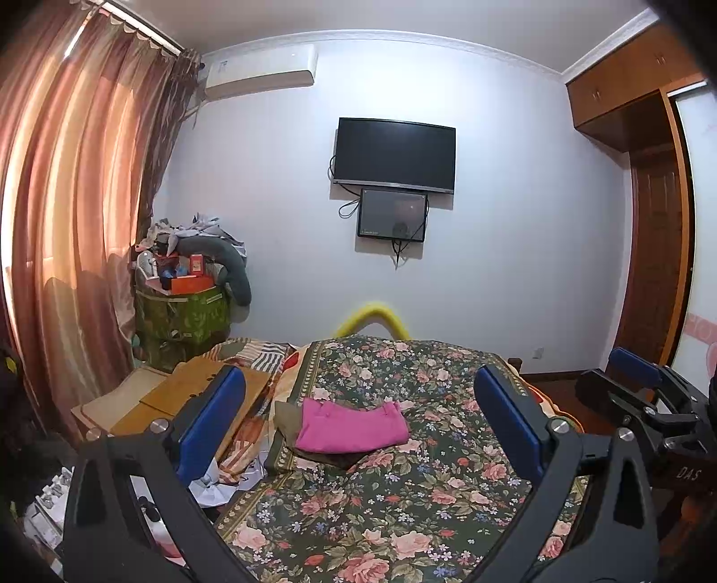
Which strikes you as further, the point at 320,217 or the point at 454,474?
the point at 320,217

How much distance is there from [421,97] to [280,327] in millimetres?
1847

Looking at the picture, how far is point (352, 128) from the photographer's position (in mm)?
1490

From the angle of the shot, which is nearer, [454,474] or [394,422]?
[454,474]

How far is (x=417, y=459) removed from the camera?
1.571ft

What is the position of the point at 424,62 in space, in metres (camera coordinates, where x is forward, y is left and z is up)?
(1.418, -0.455, 1.599)

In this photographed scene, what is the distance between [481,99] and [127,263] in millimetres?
2632

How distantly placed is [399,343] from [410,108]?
147.5 cm

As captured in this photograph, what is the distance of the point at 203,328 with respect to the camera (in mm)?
1437

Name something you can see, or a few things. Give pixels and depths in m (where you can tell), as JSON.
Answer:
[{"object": "wardrobe", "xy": [649, 224]}, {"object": "flowered bedspread", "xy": [403, 515], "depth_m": 0.313}, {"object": "yellow arch", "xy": [370, 311], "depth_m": 1.748}, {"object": "folded olive-brown garment", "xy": [287, 417], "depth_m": 0.611}, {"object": "curtain", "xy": [67, 224]}]

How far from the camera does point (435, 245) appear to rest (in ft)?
5.47

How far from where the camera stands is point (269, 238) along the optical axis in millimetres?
1725

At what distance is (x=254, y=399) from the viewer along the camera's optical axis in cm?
75.5

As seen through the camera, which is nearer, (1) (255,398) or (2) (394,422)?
(2) (394,422)

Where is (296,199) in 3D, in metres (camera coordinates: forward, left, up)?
(1.669, 0.407, 0.571)

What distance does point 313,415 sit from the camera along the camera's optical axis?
630mm

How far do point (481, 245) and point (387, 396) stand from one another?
1.25 meters

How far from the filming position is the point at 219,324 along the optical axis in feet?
5.30
